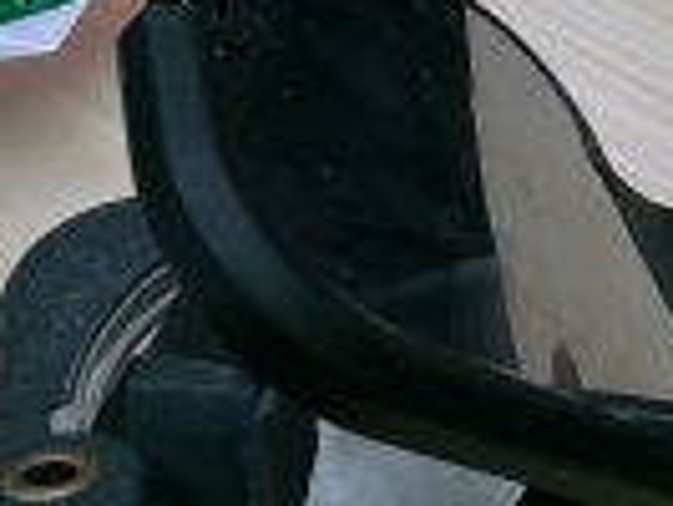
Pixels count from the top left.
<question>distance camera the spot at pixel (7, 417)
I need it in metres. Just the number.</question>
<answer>0.116</answer>
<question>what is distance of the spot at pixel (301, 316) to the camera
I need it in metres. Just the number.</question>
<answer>0.076</answer>
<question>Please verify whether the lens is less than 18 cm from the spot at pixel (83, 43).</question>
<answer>No</answer>
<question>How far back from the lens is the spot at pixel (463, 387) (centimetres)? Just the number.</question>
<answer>8.2</answer>
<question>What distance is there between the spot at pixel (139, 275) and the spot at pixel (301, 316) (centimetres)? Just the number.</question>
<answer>6.2</answer>
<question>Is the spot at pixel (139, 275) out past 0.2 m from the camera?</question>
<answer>No</answer>
